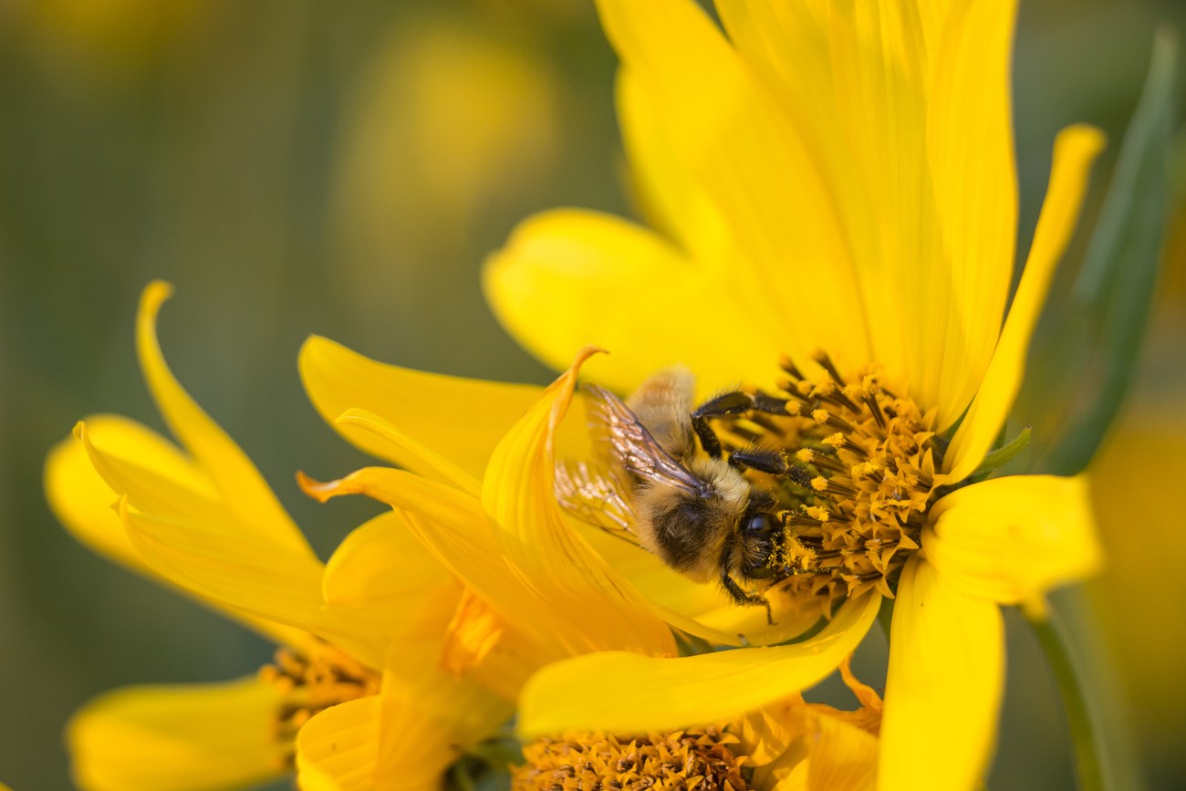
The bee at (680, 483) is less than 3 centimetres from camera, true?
No.

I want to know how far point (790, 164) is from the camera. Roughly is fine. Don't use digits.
Eight centimetres.

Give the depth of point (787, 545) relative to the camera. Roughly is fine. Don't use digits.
Eight centimetres.

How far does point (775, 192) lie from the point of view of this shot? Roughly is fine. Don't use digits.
Eight centimetres.

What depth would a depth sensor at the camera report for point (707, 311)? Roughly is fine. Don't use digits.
Nine centimetres.

